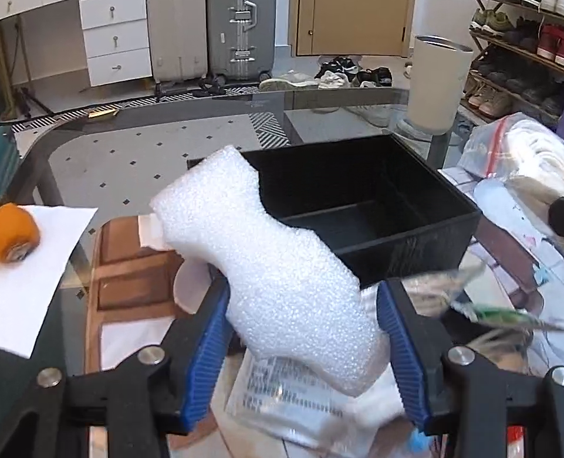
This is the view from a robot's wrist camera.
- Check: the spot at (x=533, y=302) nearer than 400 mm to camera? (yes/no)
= Yes
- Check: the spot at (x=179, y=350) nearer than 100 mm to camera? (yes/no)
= Yes
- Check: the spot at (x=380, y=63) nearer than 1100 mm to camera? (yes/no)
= No
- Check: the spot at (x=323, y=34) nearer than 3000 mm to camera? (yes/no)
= Yes
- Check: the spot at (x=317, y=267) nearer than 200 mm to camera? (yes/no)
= Yes
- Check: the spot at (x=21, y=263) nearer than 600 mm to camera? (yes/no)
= Yes
